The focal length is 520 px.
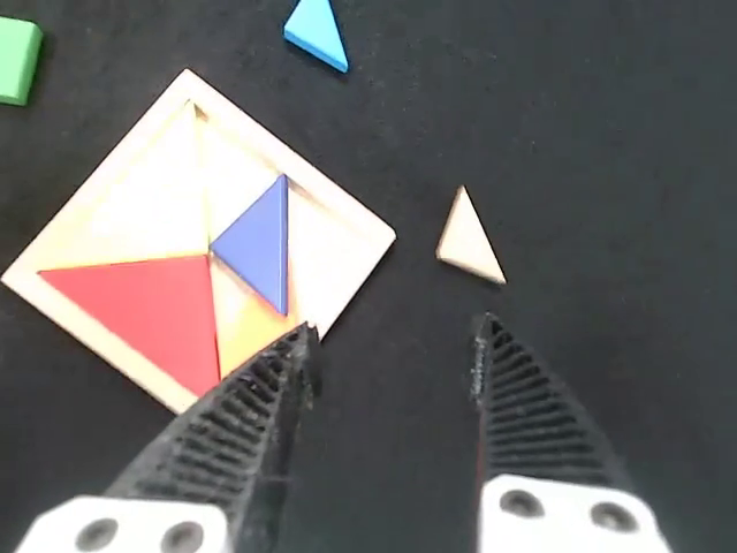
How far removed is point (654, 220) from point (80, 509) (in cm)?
29.7

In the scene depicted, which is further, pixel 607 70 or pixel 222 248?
pixel 607 70

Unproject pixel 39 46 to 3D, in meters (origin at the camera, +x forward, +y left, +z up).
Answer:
(0.239, 0.147, 0.102)

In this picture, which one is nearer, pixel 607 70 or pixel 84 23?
pixel 84 23

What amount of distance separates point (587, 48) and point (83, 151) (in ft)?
0.87

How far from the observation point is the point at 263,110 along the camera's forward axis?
0.26 metres

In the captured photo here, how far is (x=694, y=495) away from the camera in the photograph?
27.3cm

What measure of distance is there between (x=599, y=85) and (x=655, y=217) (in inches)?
3.08

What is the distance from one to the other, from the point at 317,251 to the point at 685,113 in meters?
0.22

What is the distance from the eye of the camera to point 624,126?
0.947 feet

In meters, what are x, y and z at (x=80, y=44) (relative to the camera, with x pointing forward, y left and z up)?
(0.246, 0.132, 0.105)

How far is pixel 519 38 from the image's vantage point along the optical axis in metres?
0.28

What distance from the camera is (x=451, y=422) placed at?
0.26 meters

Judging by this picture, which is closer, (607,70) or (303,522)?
(303,522)

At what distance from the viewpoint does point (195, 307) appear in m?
0.24

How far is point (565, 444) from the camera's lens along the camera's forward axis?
9.0 cm

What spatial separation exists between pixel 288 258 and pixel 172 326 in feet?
0.20

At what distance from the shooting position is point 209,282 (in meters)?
0.24

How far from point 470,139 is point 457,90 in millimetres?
27

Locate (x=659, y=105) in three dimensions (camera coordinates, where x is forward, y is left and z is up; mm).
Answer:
(294, -166, 91)

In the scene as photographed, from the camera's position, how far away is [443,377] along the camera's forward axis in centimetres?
25.7
